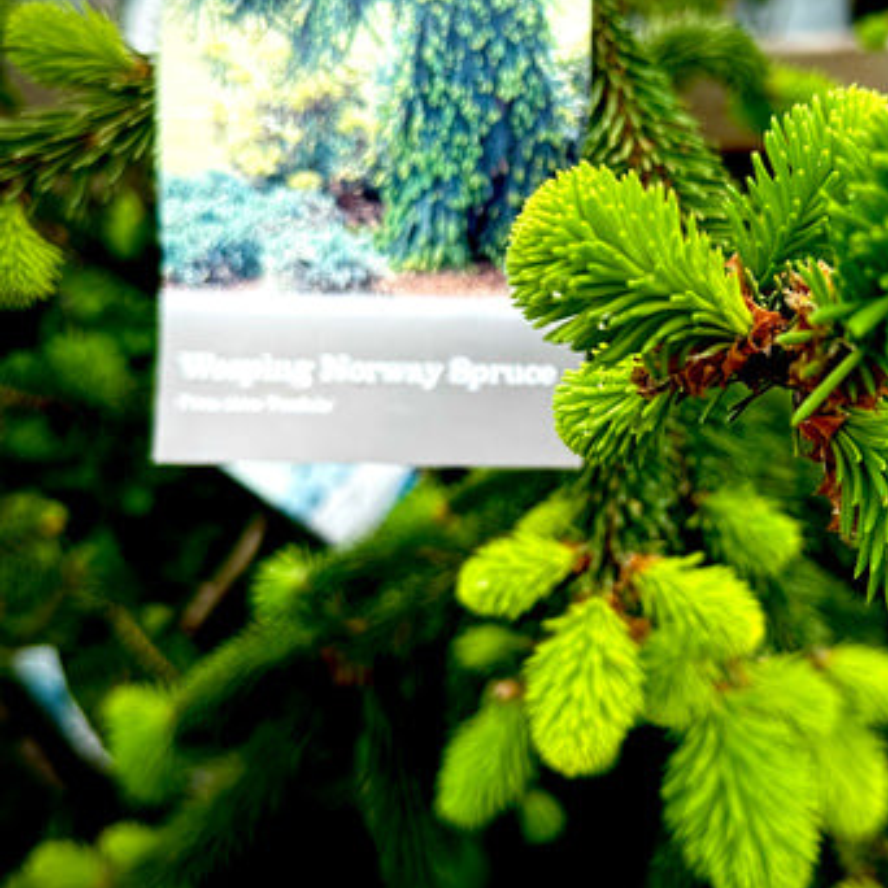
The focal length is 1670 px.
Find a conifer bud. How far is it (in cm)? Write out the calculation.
Location: (585, 689)
Edge pixels: (572, 775), (595, 598)
Span in the image = √((595 - 572)² + (775 - 598)²) = 178 px
Physical span ≈ 2.9 cm
Depth = focal length × physical span / span in the image = 1670 × 2.9 / 178 = 27.2 cm
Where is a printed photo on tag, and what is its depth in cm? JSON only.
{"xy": [362, 105], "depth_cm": 31.3}
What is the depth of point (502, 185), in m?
0.318
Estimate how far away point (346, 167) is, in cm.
31.5
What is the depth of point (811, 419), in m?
0.229
